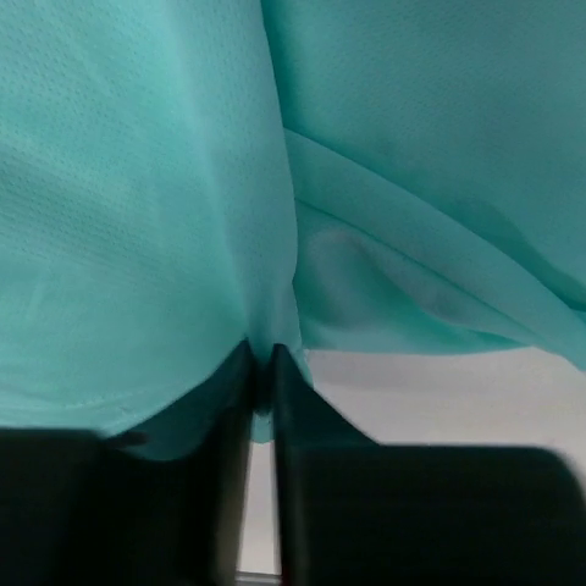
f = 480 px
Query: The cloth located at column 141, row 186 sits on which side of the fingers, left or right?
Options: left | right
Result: left
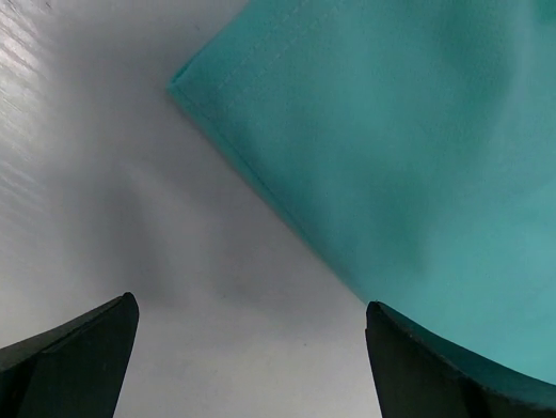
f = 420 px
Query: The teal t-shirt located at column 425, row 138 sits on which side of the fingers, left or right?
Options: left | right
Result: right
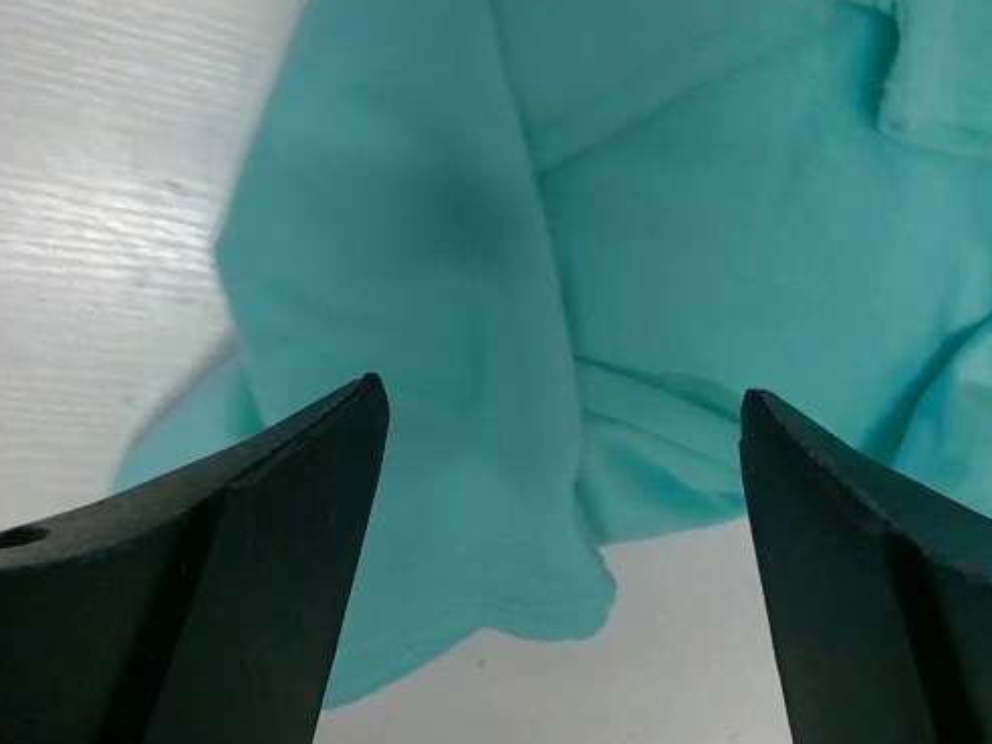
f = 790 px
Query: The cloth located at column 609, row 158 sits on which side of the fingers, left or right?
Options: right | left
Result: right
